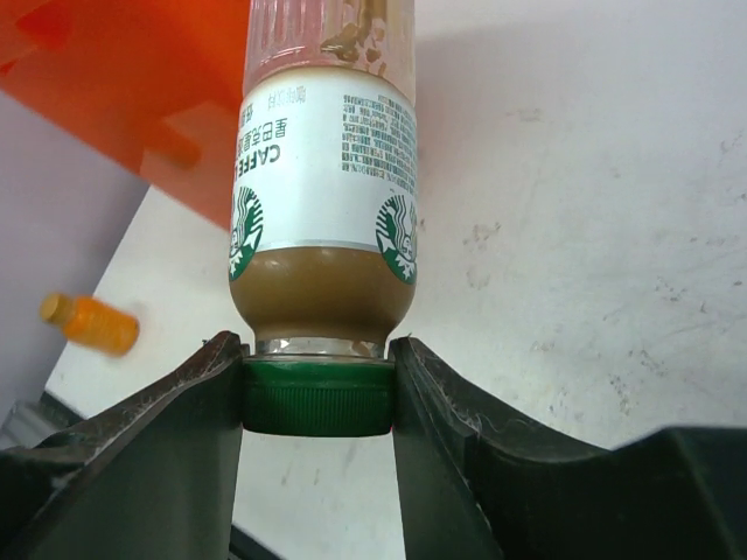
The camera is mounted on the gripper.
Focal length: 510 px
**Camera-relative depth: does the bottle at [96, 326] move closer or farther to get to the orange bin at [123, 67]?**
Closer.

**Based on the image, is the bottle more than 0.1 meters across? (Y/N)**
N.

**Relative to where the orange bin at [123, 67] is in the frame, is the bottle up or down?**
Down.

